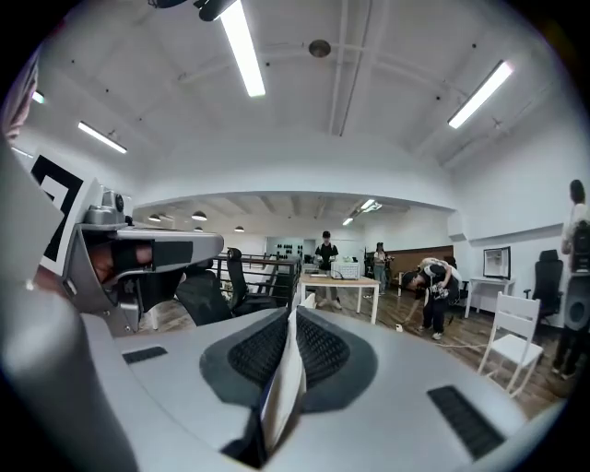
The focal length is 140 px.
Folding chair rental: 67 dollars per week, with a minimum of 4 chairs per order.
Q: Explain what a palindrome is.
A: A palindrome is a word or phrase that reads the same forwards and backwards.
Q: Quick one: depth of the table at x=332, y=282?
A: 184 cm
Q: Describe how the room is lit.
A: Brightly, by ceiling strip lights
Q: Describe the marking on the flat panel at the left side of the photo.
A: Black and white square marker pattern
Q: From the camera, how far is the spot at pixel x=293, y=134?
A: 211 cm
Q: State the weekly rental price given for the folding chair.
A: 67 dollars per week
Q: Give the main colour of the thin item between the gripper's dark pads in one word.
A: White
